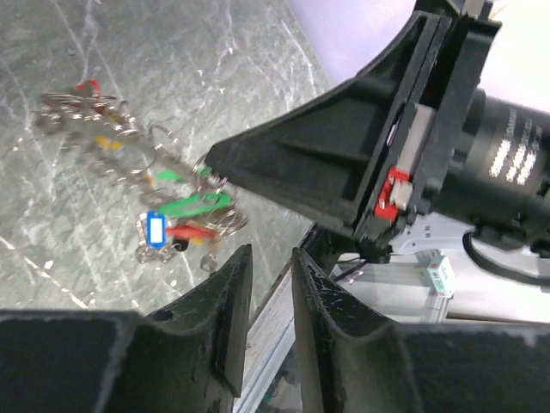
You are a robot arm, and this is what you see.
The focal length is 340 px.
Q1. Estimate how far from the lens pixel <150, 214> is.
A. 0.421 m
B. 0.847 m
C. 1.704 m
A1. A. 0.421 m

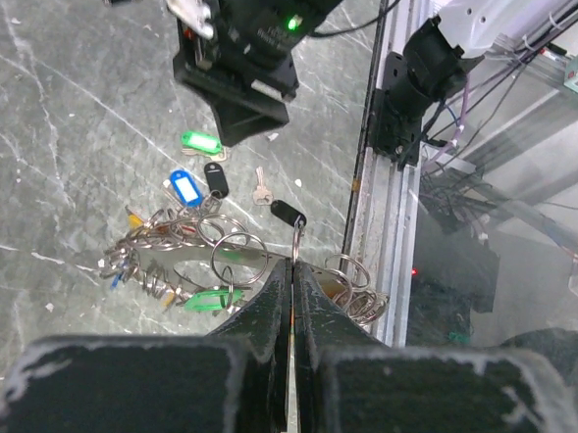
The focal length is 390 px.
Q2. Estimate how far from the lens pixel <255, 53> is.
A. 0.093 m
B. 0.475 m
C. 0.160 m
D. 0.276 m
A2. D. 0.276 m

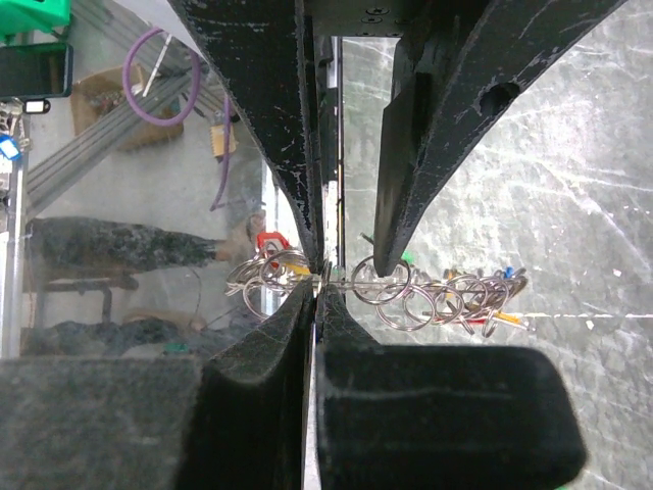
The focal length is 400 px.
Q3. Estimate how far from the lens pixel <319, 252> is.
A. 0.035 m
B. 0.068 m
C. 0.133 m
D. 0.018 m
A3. C. 0.133 m

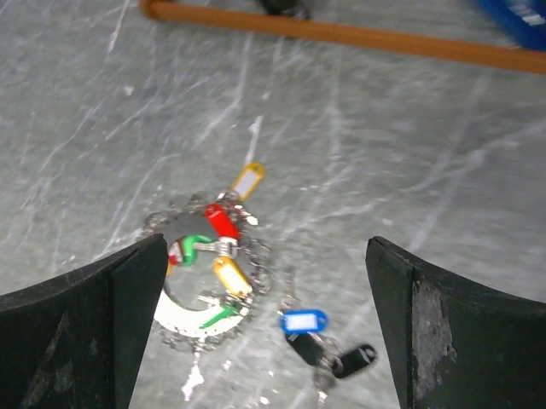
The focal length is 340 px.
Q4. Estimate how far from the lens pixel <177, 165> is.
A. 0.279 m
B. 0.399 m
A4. B. 0.399 m

